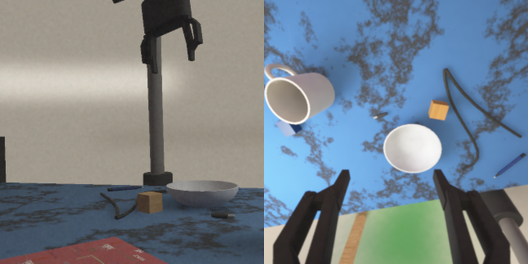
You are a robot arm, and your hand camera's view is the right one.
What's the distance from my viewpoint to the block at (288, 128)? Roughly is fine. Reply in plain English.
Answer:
I'd estimate 39 cm.
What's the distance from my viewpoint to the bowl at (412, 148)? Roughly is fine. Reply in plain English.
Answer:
I'd estimate 40 cm.
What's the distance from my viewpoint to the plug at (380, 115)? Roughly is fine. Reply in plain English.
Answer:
I'd estimate 37 cm.
